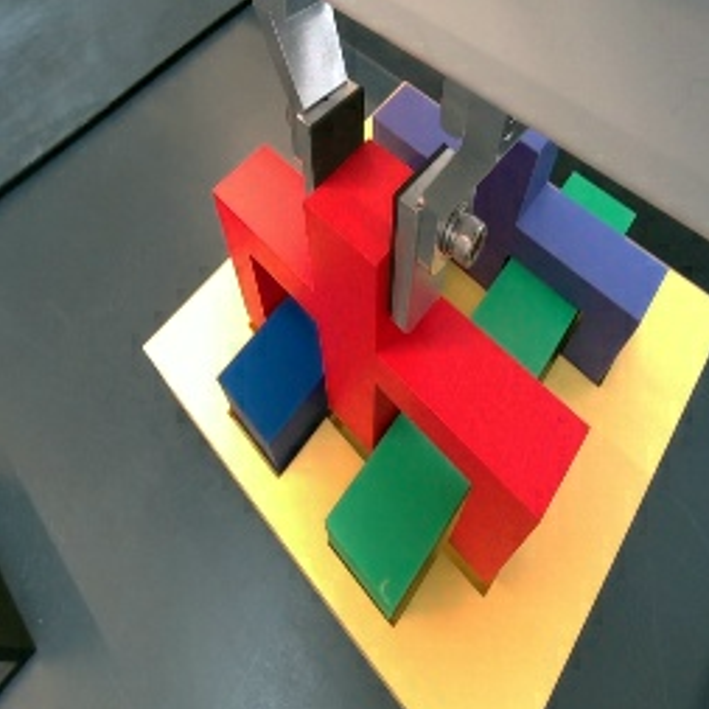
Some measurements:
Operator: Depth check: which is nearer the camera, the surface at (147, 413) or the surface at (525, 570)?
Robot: the surface at (525, 570)
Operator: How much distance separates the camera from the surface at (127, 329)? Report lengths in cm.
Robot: roughly 30.9 cm
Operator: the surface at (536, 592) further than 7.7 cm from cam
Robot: yep
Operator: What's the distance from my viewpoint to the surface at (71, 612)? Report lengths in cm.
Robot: roughly 24.1 cm
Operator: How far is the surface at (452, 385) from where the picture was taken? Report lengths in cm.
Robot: roughly 14.7 cm
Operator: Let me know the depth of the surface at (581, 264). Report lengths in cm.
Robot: roughly 20.1 cm
